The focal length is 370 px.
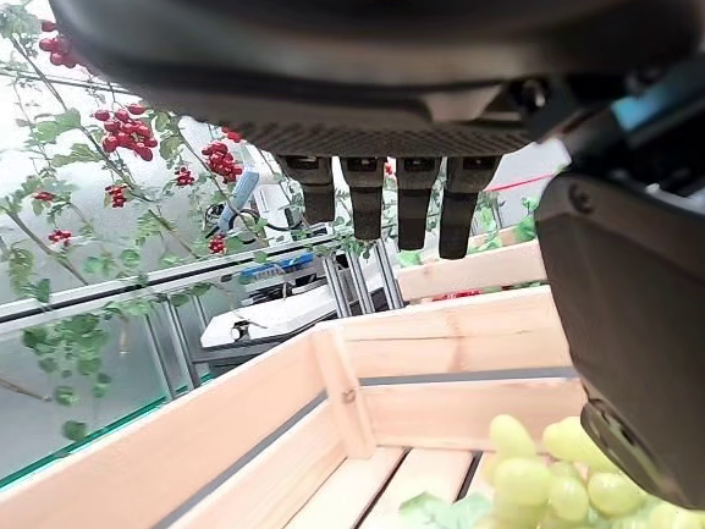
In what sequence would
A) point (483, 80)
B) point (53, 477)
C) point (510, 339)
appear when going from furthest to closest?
1. point (510, 339)
2. point (53, 477)
3. point (483, 80)

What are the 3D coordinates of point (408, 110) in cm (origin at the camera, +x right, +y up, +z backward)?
(0.9, 2.5, -5.9)

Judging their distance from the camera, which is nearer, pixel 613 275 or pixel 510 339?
pixel 613 275

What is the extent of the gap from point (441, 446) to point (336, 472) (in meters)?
0.100

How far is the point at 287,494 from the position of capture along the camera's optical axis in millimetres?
311

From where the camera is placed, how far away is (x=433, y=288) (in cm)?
64.7

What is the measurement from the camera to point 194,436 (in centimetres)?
28.3

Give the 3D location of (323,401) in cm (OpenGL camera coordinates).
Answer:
(-2.8, -13.6, -37.1)

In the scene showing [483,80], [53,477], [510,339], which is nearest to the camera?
[483,80]

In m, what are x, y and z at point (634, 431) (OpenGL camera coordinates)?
(0.060, -0.035, -0.073)

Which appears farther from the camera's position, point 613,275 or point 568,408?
point 568,408

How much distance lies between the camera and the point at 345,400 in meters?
0.373

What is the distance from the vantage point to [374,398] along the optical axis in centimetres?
36.0

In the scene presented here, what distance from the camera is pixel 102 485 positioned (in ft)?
0.766

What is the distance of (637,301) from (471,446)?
0.959ft

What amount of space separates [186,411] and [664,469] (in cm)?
29.1

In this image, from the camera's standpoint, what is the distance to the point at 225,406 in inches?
12.11

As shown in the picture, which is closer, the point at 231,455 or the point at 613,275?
the point at 613,275

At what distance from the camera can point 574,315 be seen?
77mm

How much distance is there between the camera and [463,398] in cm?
31.2

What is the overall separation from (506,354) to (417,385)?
0.289 feet

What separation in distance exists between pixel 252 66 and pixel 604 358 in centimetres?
8.4

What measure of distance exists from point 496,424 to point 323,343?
21.1 centimetres
